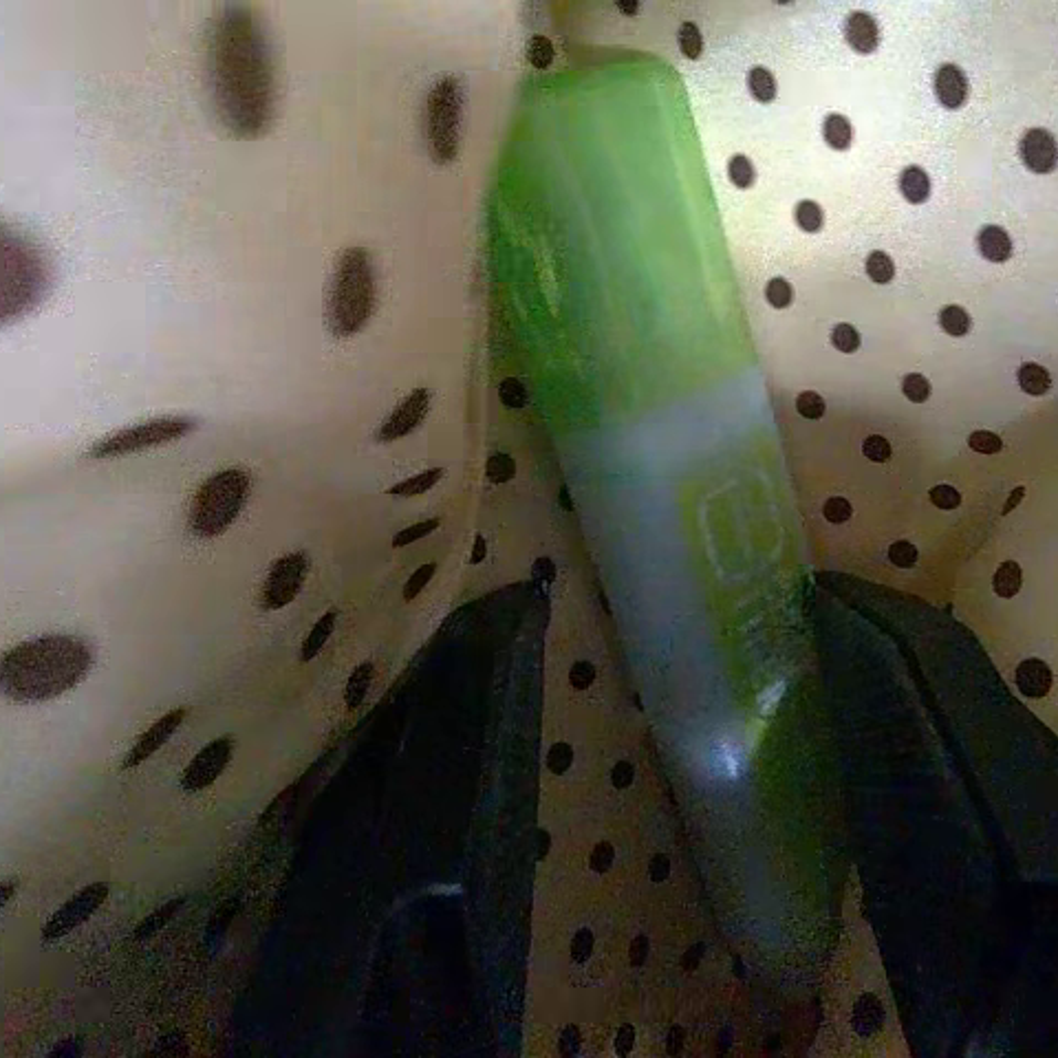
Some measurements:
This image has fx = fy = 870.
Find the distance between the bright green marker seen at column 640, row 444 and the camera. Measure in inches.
Depth: 4in.

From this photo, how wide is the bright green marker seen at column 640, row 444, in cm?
Best guess: 2cm.

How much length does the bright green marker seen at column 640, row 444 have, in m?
0.10m, roughly.

